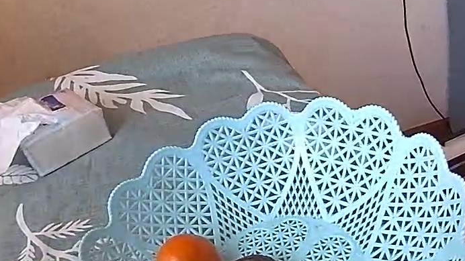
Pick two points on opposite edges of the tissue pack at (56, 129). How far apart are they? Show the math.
Actual span ≈ 9.4 cm
Edges: (21, 149), (98, 106)
Span in pixels = √((98 − 21)² + (149 − 106)²) = 88 px
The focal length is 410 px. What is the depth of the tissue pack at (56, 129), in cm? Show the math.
Depth = focal length × actual span / span in pixels = 410 × 9.4 / 88 = 43.8 cm
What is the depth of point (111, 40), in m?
1.140
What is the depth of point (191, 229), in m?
0.286
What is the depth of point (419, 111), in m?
1.413
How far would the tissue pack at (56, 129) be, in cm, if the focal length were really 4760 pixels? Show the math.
Depth = focal length × actual span / span in pixels = 4760 × 9.4 / 88 = 508.5 cm
